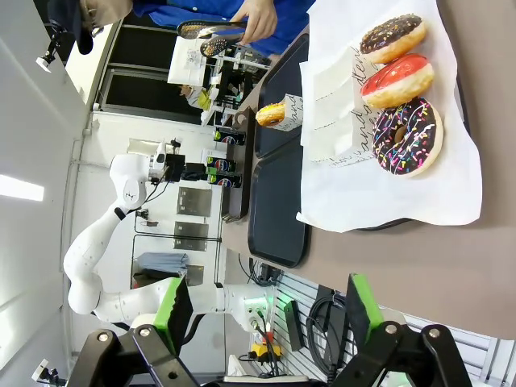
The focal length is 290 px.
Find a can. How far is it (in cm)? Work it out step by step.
Location: (221, 164)
Edges: (206, 162), (235, 167)
Size in the image = sqrt((235 - 206)^2 + (167 - 162)^2) = 29 px
True size ≈ 11.1 cm
Depth = focal length * true size / size in the image = 290 * 11.1 / 29 = 111.0 cm
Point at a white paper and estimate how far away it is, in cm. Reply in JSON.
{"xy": [359, 195], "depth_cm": 39.2}
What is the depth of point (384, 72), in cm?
28.6
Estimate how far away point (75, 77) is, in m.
3.200
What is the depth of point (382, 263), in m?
0.352
